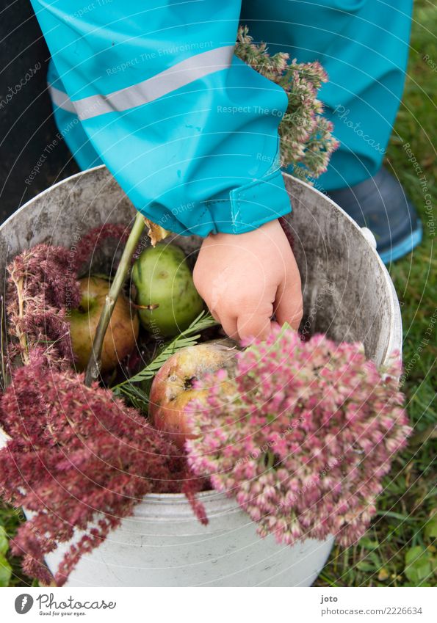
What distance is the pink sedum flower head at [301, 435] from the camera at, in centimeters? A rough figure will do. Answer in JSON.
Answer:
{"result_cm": 43}
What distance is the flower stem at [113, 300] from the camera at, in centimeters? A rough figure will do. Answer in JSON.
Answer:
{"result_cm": 56}
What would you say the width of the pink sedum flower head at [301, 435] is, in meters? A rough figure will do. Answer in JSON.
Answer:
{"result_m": 0.10}
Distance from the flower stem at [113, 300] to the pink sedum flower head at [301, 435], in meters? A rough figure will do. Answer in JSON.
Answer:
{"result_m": 0.18}
